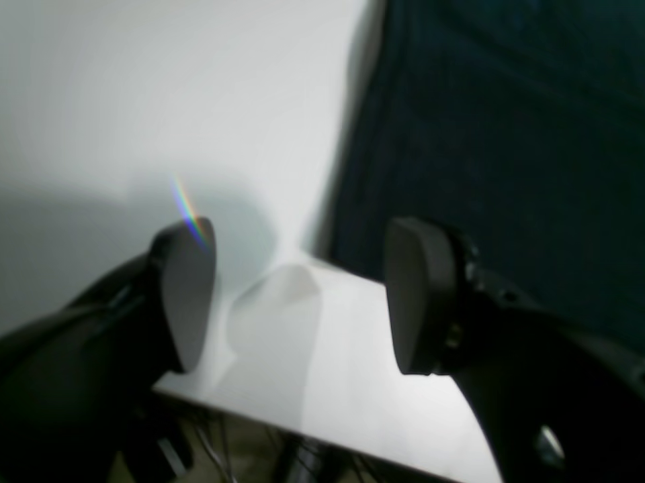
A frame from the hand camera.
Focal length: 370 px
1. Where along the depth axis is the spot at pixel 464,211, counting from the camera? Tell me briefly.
The spot at pixel 464,211 sits 19.8 cm from the camera.
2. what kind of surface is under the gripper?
it's a smooth, plain white surface like a tabletop.
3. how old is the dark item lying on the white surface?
can't tell from the photo
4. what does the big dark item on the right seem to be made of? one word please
fabric
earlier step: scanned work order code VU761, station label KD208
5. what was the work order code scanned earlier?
it was VU761
